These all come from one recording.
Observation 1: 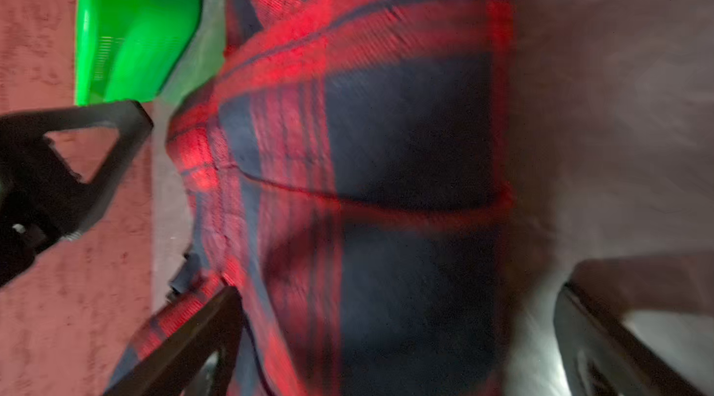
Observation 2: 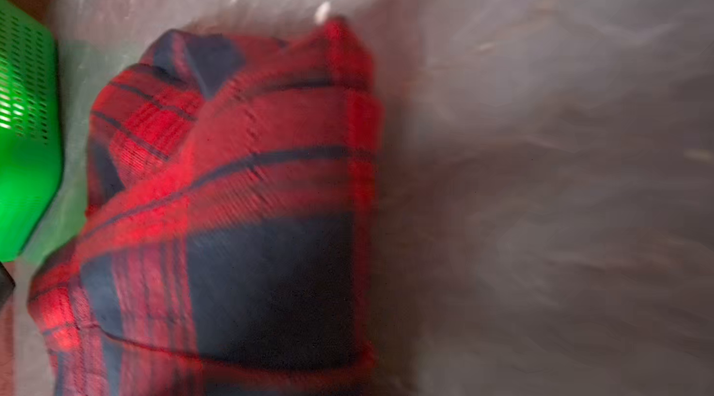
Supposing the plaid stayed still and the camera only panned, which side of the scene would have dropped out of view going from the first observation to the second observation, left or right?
left
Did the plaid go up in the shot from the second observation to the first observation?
yes
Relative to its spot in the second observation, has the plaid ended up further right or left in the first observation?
right
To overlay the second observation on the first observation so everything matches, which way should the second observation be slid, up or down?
up
